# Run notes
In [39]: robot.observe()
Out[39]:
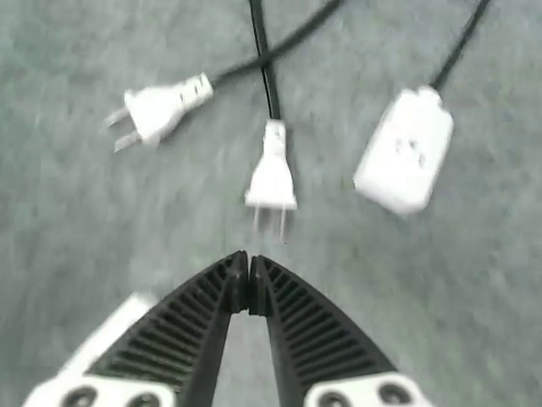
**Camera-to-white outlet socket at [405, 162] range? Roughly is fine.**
170 mm

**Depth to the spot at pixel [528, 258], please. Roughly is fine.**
197 mm

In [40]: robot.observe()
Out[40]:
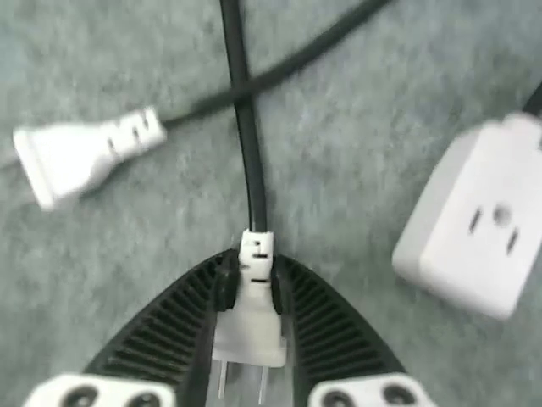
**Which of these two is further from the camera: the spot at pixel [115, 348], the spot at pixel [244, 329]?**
the spot at pixel [244, 329]

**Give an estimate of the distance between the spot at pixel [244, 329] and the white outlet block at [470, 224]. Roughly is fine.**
69 mm

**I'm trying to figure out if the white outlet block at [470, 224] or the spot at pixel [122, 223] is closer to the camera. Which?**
the white outlet block at [470, 224]

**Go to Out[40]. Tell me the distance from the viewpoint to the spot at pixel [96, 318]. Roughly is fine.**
121 mm

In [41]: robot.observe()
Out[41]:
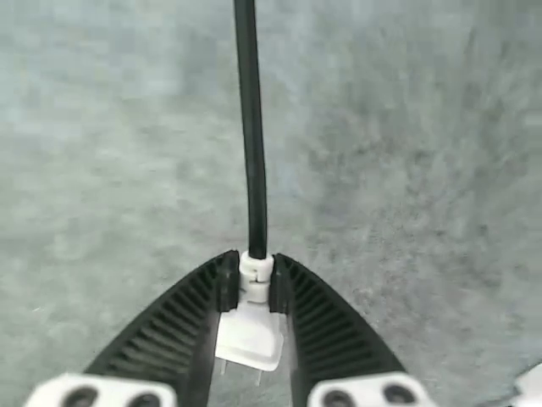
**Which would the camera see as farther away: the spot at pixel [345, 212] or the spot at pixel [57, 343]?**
the spot at pixel [57, 343]

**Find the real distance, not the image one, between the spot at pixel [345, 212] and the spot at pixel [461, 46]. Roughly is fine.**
80 mm

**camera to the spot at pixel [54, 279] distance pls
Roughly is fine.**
189 mm

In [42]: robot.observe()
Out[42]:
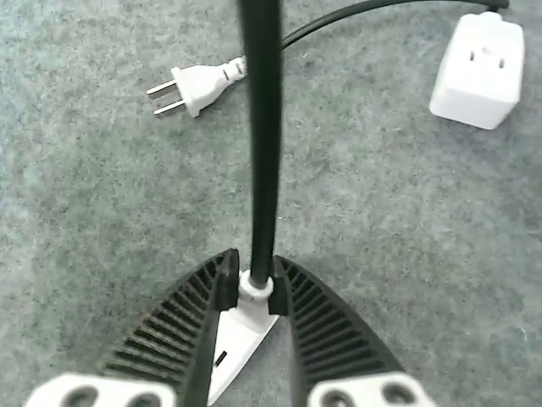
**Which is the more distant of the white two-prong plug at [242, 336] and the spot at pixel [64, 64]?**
the spot at pixel [64, 64]

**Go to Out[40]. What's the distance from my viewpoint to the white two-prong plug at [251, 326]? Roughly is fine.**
114 mm

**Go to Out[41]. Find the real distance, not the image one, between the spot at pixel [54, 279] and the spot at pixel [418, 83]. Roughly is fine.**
190 mm

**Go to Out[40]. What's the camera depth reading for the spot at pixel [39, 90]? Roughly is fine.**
111 mm

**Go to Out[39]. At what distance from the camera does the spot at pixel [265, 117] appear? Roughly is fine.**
192 mm

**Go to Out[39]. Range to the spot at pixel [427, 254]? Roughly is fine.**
194 mm

